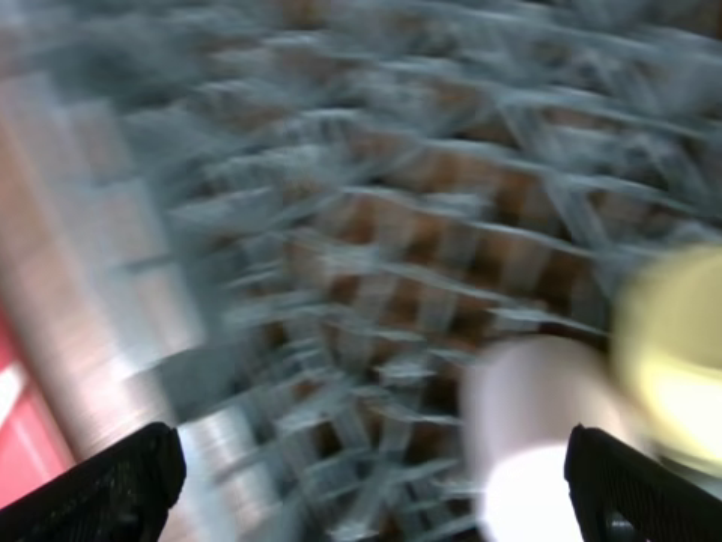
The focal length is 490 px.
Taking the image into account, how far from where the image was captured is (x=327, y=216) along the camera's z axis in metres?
0.306

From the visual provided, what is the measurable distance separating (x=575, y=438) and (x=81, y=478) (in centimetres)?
8.3

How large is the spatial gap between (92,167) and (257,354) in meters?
0.188

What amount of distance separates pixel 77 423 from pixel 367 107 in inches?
12.14

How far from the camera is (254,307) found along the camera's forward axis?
1.062 ft

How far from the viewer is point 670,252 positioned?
0.253m

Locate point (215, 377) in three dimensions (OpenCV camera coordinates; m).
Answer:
(-0.098, 0.072, 0.333)

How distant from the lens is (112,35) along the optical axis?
0.357 metres

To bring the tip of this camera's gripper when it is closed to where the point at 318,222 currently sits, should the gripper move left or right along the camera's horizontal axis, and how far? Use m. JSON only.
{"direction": "left", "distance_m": 0.029}

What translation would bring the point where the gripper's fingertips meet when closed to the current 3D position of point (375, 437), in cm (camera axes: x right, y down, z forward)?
(0.7, 6.8, 20.7)

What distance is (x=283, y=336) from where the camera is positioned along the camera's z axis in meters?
0.318

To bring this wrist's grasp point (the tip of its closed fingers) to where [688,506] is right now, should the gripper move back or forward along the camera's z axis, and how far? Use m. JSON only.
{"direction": "back", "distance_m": 0.034}

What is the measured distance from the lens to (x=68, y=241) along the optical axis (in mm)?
367

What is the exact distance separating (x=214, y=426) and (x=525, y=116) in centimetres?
27.9

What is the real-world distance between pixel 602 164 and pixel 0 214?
16.94 inches

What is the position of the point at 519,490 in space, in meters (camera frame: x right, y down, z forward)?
(0.057, 0.078, 0.172)

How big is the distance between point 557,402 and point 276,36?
0.262 metres

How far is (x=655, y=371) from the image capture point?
0.639 feet

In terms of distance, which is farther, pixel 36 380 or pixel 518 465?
pixel 36 380

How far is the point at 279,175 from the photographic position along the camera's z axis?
0.309 metres

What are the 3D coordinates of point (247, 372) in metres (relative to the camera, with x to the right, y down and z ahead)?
(-0.075, 0.067, 0.326)

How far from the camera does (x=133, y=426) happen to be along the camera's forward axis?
35.1 centimetres

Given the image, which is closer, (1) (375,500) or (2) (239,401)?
(1) (375,500)

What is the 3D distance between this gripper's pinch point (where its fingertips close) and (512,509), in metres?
0.105

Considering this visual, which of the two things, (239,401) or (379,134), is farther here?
(239,401)

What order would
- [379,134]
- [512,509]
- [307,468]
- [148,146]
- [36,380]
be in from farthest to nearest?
[36,380], [148,146], [307,468], [379,134], [512,509]

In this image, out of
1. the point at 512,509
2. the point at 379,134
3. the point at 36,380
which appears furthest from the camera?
the point at 36,380
